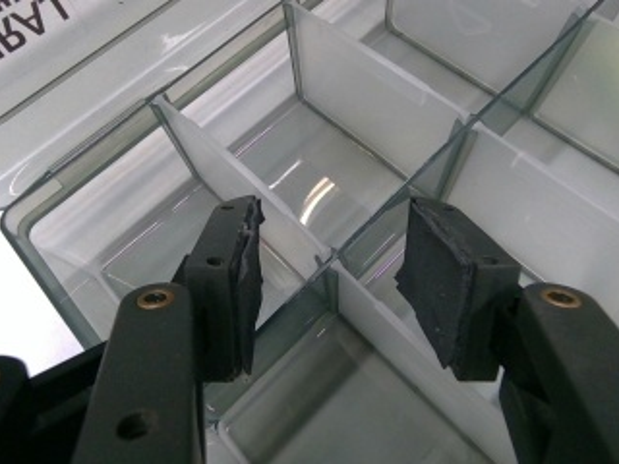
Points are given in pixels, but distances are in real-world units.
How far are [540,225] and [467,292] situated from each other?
0.056m

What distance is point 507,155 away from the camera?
3.87 inches

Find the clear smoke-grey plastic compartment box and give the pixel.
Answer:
(515, 194)

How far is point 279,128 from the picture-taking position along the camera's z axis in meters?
0.154

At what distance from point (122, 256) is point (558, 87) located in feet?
0.494

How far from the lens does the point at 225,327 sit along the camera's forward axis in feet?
0.235

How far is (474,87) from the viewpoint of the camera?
0.155m

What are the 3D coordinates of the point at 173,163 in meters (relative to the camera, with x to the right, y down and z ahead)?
(-0.049, -0.025, 0.150)

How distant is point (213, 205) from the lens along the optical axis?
0.143 m

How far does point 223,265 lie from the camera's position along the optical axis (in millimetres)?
71

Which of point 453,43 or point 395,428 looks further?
point 453,43

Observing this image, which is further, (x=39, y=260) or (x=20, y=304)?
(x=20, y=304)

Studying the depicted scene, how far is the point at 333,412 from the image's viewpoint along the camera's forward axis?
115mm

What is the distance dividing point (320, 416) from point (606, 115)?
124mm

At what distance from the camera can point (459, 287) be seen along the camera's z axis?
0.066m

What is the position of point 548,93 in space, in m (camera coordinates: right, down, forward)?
(0.078, -0.045, 0.136)

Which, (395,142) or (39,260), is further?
(395,142)

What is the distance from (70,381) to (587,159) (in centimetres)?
15.8
